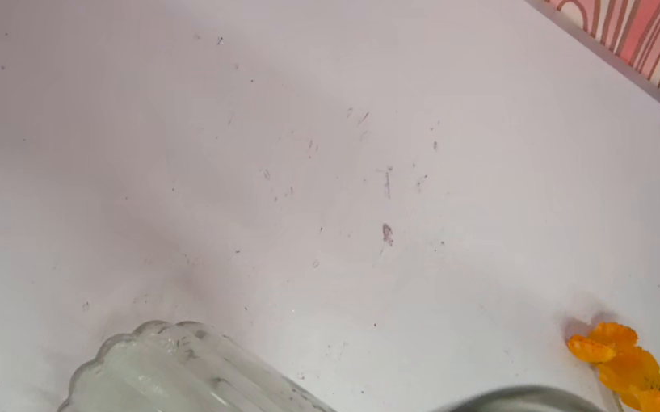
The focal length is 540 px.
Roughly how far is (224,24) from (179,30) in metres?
0.03

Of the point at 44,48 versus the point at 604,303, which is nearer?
the point at 44,48

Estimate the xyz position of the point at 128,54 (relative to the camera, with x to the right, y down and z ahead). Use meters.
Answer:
(-0.120, -0.082, 0.323)

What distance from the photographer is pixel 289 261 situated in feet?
1.08

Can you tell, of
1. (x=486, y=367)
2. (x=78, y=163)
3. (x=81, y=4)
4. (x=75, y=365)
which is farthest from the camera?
(x=486, y=367)

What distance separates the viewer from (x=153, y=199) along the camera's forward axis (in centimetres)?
30.2

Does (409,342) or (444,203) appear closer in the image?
(409,342)

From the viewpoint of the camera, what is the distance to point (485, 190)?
41.7 cm

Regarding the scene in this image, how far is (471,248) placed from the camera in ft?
1.29

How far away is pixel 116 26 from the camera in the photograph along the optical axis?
12.78 inches

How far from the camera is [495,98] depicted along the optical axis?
1.476 feet

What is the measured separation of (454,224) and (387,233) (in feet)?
0.19

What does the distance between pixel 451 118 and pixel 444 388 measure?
0.606ft

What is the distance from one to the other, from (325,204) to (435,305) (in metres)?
0.10

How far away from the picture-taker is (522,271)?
0.41m

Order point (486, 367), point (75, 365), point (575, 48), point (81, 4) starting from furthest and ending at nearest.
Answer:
point (575, 48) > point (486, 367) > point (81, 4) > point (75, 365)

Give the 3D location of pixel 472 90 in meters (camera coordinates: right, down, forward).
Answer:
(0.106, -0.078, 0.441)

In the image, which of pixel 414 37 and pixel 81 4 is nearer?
pixel 81 4

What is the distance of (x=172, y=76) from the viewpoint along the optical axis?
0.33 metres

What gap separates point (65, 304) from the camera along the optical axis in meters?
0.26

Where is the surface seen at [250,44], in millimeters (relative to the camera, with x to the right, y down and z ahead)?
(-53, -95, 363)

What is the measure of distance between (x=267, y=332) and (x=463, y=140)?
0.21 meters

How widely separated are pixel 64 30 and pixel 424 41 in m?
0.25
